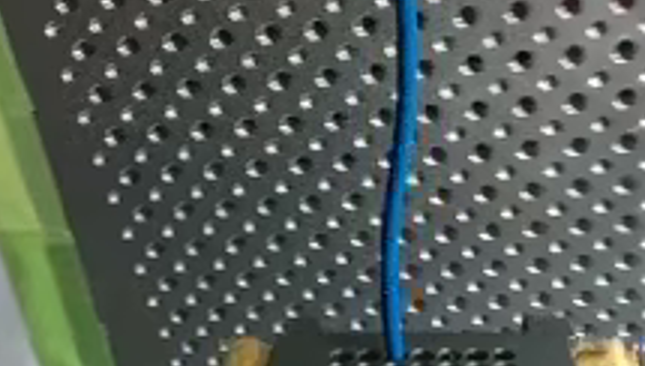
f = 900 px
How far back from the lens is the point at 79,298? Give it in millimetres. Maybe 463 mm.
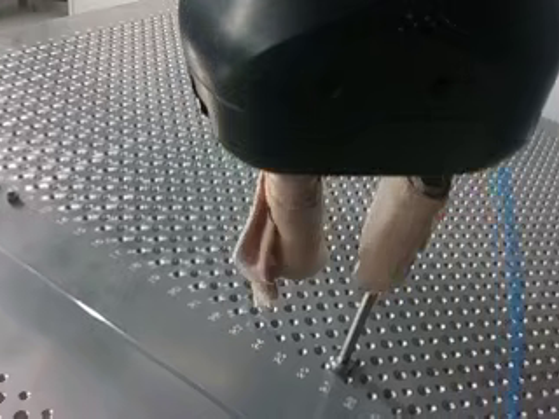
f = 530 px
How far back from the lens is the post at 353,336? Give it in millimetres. Maybe 366 mm.
